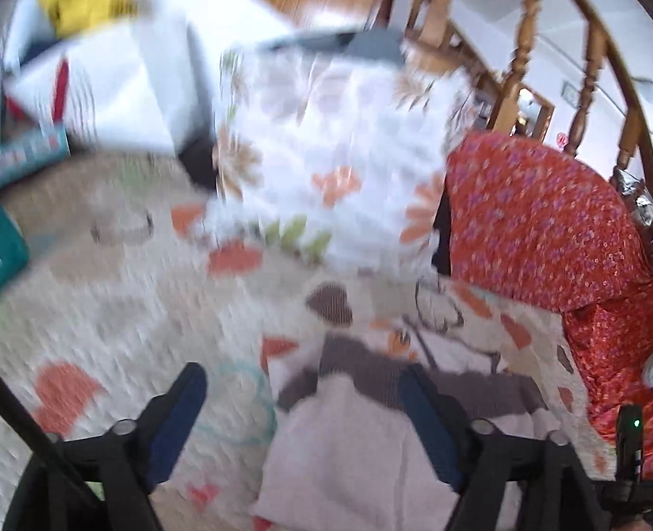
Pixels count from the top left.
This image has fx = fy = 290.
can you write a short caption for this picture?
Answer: an open gripper reaches toward a folded piece of clothing on a bed with patterned pillows.
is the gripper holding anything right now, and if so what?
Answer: nothing gripped, it's open over the folded garment
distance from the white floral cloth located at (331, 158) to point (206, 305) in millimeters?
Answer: 291 millimetres
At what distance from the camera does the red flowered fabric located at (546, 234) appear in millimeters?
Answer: 519 millimetres
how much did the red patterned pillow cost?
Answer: can't tell from the photo
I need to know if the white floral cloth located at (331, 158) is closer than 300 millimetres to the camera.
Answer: no
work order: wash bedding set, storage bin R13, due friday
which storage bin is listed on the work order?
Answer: bin R13
